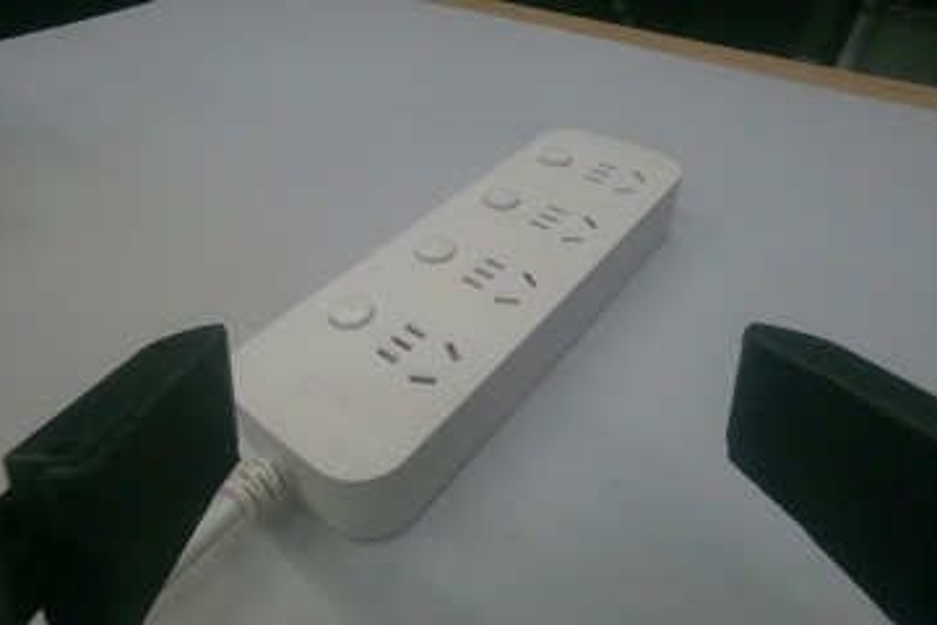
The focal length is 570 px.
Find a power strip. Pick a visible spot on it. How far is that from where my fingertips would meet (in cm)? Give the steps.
Where the fingertips would meet: pixel (465, 345), depth ≈ 11.2 cm
Power strip: pixel (469, 305), depth ≈ 18.3 cm
Forward = object depth − fingertip depth = 18.3 − 11.2 = 7.1 cm
Right of the fingertips ≈ 0.7 cm
Down from the fingertips ≈ -0.8 cm
Straight-line distance = √(forward² + right² + down²) = √(7.1² + 0.7² + (-0.8)²) = 7.2 cm
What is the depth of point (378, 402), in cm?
15.7
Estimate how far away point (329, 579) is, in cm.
15.3
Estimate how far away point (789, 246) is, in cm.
25.3
